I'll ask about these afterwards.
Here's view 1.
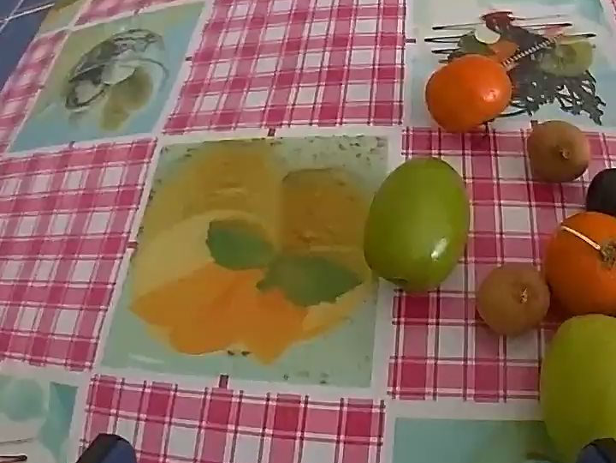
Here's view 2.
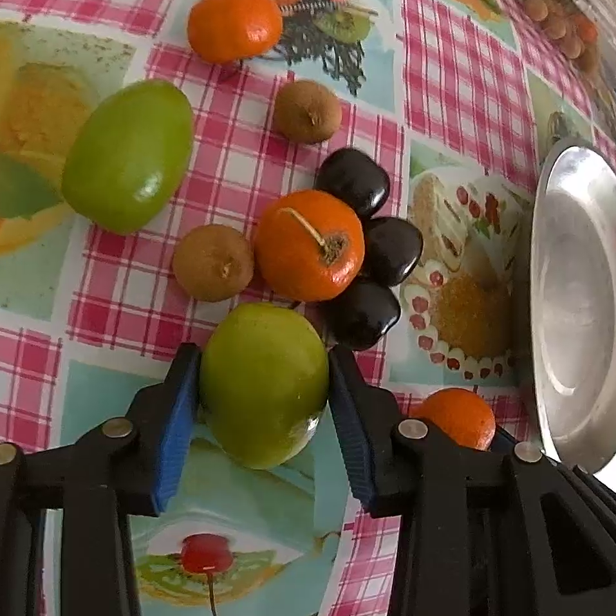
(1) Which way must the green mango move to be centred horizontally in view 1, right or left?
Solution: left
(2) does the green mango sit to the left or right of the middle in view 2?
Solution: left
